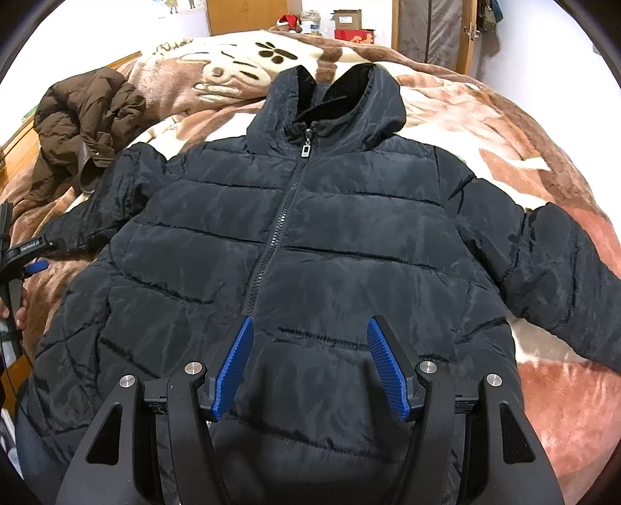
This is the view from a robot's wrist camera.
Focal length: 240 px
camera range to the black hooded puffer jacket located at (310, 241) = 22 centimetres
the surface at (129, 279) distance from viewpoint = 20 centimetres
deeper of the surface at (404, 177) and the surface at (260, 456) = the surface at (404, 177)
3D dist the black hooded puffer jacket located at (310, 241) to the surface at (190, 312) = 13 centimetres
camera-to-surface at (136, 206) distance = 26 centimetres
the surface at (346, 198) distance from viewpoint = 24 centimetres
